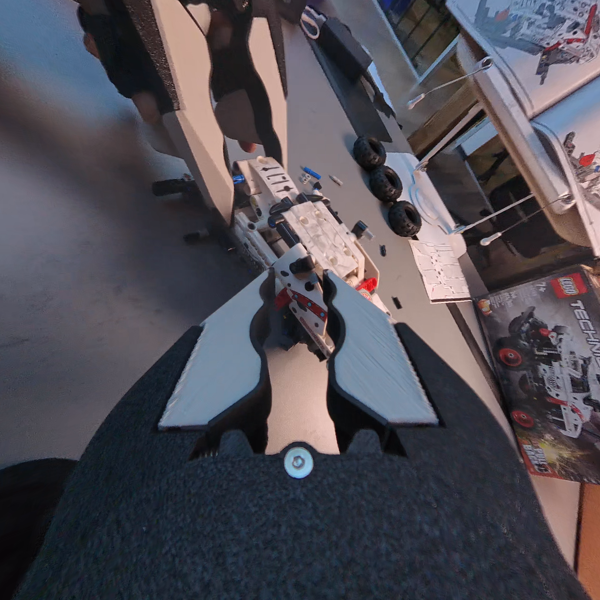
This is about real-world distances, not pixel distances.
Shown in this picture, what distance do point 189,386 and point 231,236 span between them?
141mm

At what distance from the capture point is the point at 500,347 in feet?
1.32

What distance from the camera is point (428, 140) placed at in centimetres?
220.4

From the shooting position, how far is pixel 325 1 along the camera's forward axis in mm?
541

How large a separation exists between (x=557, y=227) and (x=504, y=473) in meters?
0.41

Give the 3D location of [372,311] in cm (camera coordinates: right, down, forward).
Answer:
(2.9, 0.5, 10.1)

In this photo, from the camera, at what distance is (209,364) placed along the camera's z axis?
3.10 inches

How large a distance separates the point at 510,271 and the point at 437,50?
3.77 metres

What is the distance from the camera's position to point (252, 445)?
0.18 meters

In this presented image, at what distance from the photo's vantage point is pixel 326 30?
1.454ft

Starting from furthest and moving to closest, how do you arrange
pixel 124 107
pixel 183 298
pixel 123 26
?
pixel 124 107 > pixel 183 298 > pixel 123 26

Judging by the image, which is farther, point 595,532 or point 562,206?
point 595,532

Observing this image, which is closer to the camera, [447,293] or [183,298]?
[183,298]

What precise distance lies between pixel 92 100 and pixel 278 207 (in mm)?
188

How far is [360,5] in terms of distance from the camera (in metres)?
2.96

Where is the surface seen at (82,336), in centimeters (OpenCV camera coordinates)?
(-13.0, 2.2, 15.4)

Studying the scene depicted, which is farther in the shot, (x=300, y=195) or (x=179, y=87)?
(x=300, y=195)

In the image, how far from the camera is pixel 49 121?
18.2 cm

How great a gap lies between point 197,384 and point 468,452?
2.71 inches

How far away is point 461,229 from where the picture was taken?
0.46 m

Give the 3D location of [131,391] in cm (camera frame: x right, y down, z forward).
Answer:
(-4.6, 2.5, 7.1)

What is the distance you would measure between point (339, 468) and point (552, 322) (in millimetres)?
460

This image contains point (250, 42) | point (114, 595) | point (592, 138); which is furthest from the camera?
point (592, 138)
